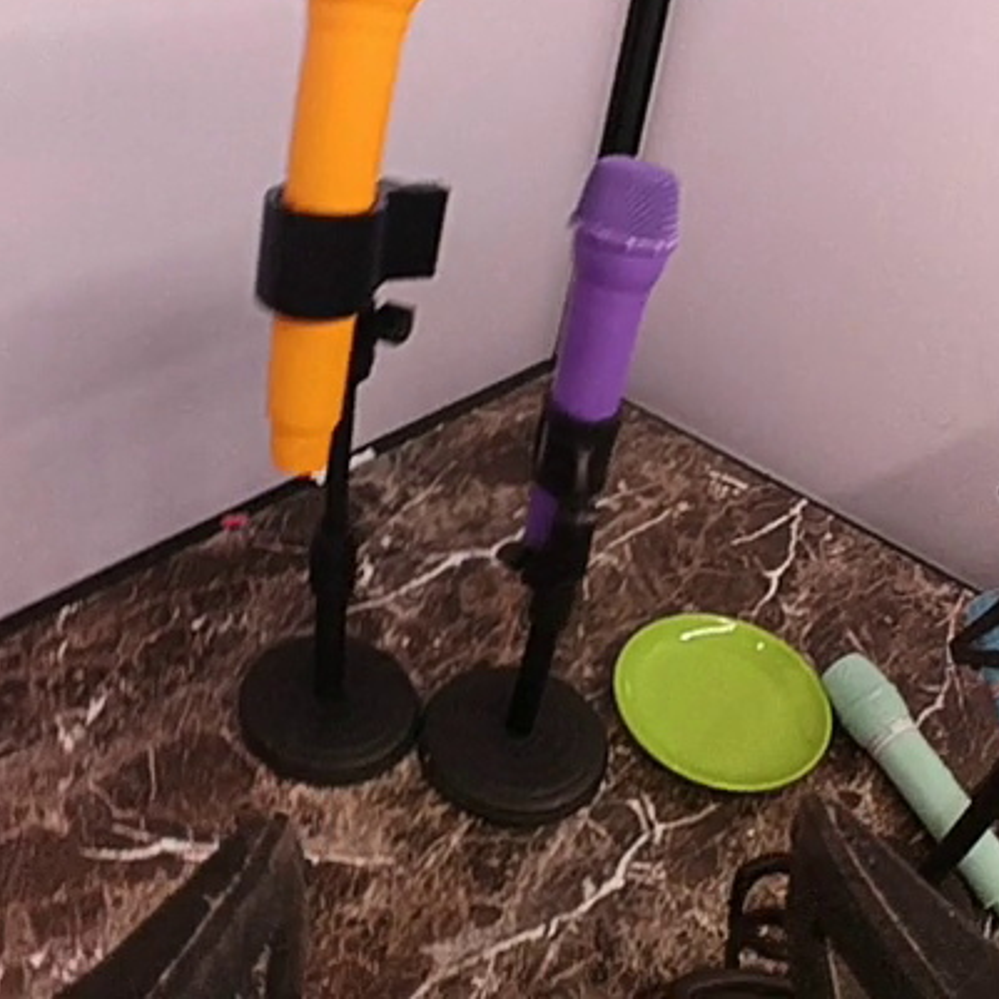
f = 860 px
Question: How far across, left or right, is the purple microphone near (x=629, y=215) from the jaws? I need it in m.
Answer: right: 0.039m

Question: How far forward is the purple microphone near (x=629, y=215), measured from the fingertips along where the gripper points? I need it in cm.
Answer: about 29.4cm

